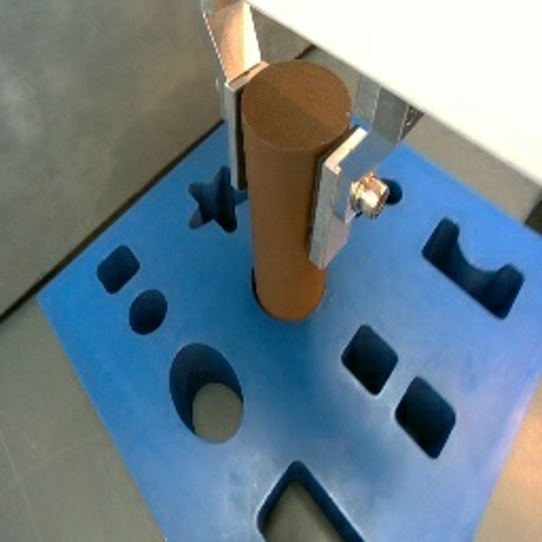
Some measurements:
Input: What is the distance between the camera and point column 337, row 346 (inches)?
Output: 7 inches
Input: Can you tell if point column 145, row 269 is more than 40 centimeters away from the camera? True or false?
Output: False
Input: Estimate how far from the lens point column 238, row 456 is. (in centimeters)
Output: 16 centimeters
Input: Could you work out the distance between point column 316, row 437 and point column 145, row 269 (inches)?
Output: 5 inches
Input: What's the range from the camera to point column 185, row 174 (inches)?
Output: 9 inches
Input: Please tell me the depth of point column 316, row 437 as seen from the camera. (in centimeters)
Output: 16 centimeters
